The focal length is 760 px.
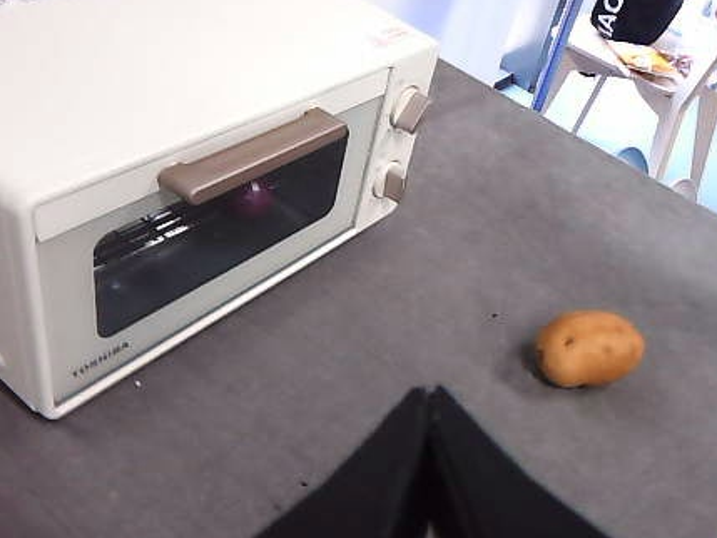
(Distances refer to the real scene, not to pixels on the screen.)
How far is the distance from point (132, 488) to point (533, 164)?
1.906 feet

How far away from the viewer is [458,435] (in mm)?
108

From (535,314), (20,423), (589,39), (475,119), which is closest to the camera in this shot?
(20,423)

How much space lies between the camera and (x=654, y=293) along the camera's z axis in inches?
29.22

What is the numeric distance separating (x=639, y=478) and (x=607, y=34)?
1.676 m

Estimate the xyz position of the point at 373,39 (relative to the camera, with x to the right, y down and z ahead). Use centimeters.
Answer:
(1.2, -17.7, 58.4)

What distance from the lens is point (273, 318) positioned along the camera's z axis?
633mm

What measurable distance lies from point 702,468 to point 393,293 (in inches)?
11.55

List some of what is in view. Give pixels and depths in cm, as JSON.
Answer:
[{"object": "oven", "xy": [131, 60], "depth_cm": 49.6}, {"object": "white chair", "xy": [701, 42], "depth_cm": 184.0}, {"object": "eggplant", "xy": [249, 199], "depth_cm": 54.0}, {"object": "brown potato", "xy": [589, 346], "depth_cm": 59.7}]

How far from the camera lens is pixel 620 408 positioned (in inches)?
24.44

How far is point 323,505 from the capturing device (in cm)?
9.0

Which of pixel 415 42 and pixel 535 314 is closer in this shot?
pixel 415 42

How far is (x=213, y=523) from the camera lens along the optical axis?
49.5cm

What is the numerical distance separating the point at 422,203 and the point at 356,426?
298 mm

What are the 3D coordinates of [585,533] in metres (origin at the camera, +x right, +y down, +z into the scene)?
(0.025, 0.029, 0.081)

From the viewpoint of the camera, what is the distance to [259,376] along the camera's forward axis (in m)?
0.586

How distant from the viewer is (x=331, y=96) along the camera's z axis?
531 mm

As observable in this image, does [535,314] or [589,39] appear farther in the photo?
[589,39]
